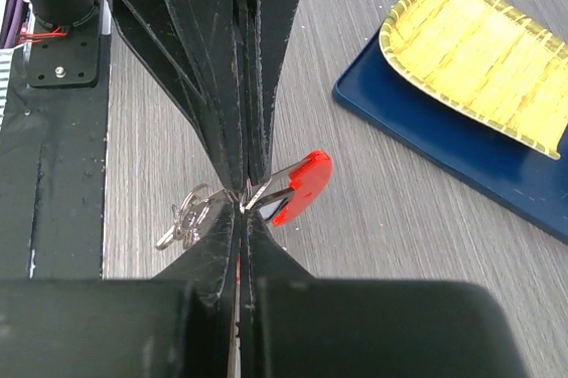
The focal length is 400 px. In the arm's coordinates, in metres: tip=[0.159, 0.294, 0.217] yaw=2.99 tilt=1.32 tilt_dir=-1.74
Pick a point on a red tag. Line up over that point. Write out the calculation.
Red tag: at (311, 177)
Going straight down, the gripper lands at: (230, 293)
Offset right in the image: about 0.039 m
Offset up in the image: about 0.036 m
Image right, in the arm's axes = (cos(yaw), sin(yaw)) = (cos(2.99), sin(2.99)) = (-0.989, 0.151)
Image up, in the arm's axes = (-sin(yaw), cos(yaw)) = (-0.151, -0.989)
Move = offset right * image right + offset up * image up = 0.039 * (-0.989, 0.151) + 0.036 * (-0.151, -0.989) = (-0.044, -0.030) m
Goal = tip + move = (0.159, 0.294) + (-0.044, -0.030) = (0.115, 0.264) m
Distance to move = sqrt((-0.044)^2 + (-0.030)^2) = 0.053 m
Lined up already (within 0.02 m)? 0.053 >= 0.02, so no
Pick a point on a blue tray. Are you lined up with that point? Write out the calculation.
Blue tray: at (509, 172)
Going straight down, the gripper lands at: (230, 293)
Offset right in the image: about 0.271 m
Offset up in the image: about 0.115 m
Image right, in the arm's axes = (cos(yaw), sin(yaw)) = (cos(2.99), sin(2.99)) = (-0.989, 0.151)
Image up, in the arm's axes = (-sin(yaw), cos(yaw)) = (-0.151, -0.989)
Move = offset right * image right + offset up * image up = 0.271 * (-0.989, 0.151) + 0.115 * (-0.151, -0.989) = (-0.285, -0.073) m
Goal = tip + move = (0.159, 0.294) + (-0.285, -0.073) = (-0.126, 0.221) m
Distance to move = sqrt((-0.285)^2 + (-0.073)^2) = 0.294 m
Lined up (within 0.02 m)? 0.294 >= 0.02, so no
